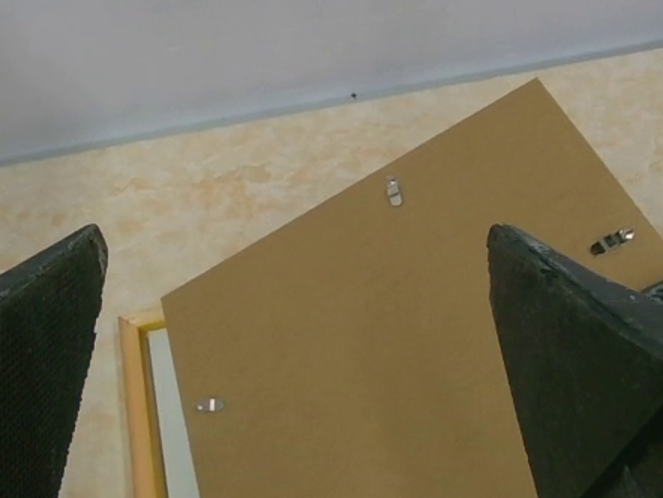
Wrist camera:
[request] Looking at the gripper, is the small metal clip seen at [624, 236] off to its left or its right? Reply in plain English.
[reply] Easy: right.
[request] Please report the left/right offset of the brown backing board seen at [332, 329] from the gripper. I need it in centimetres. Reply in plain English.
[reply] Close to 2.1 centimeters right.
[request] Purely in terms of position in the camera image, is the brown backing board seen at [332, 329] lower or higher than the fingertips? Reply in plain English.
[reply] In the camera image, the brown backing board seen at [332, 329] appears lower than the fingertips.
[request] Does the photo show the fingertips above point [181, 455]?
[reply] Yes.
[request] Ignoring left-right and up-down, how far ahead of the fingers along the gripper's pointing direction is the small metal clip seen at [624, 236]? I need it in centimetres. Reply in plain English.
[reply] 10.6 centimeters along the approach axis.
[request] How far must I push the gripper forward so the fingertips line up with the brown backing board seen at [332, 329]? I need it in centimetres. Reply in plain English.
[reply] Close to 9.3 centimeters.
